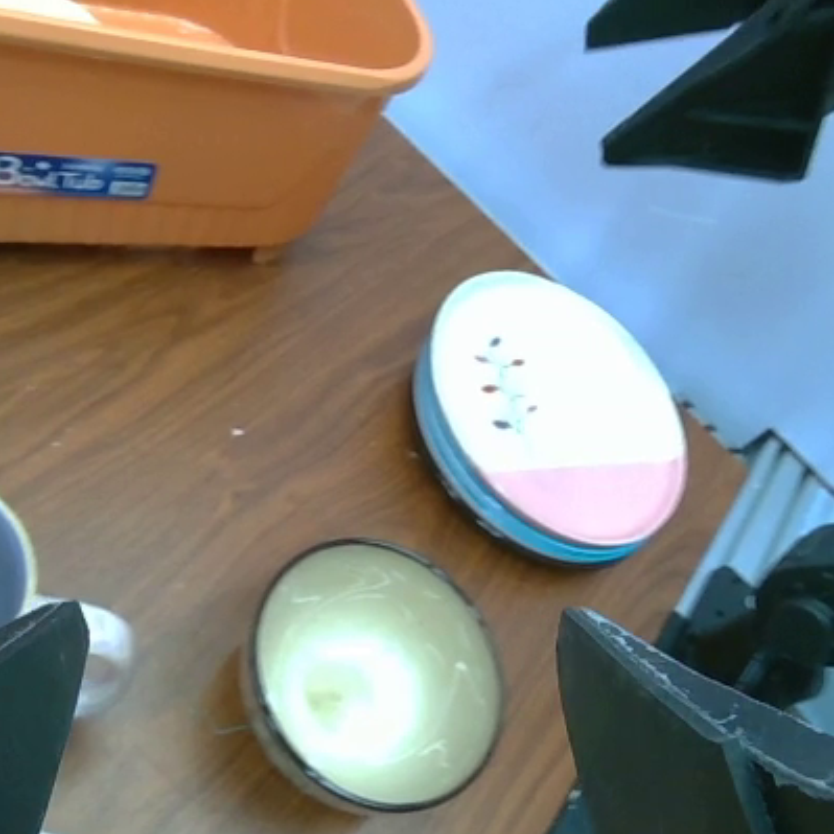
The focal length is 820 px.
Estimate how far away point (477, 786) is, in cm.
43.9
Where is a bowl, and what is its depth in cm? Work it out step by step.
Position in the image: (371, 661)
Edges: (372, 540), (372, 812)
Span in the image = 812 - 540 = 272 px
True span: about 13.0 cm
Depth = focal length * true span / span in the image = 820 * 13.0 / 272 = 39.2 cm
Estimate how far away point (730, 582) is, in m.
0.603
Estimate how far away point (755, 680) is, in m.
0.480
